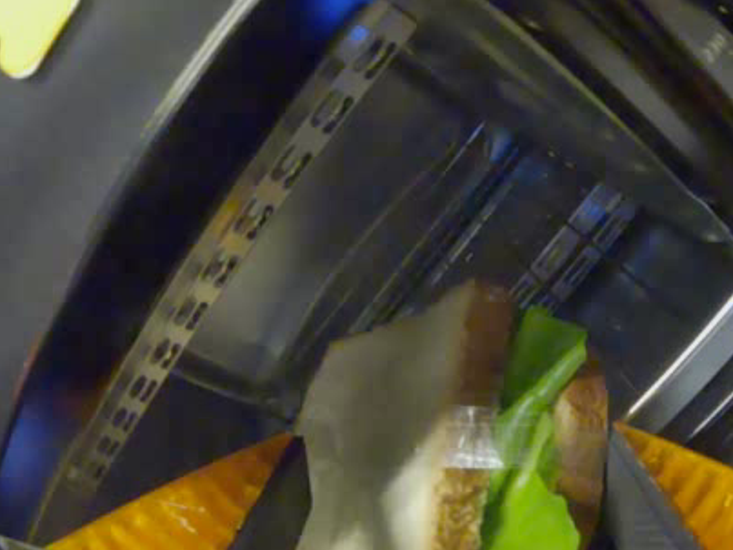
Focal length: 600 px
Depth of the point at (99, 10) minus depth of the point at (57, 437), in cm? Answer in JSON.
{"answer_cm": 34.0}
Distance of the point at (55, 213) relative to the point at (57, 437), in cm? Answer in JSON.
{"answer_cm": 50.4}
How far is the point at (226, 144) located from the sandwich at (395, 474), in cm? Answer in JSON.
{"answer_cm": 9.7}
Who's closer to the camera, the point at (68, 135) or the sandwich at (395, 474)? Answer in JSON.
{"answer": "sandwich at (395, 474)"}
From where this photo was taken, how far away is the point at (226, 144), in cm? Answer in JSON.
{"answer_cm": 8.3}
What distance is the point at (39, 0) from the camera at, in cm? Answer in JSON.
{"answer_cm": 43.5}
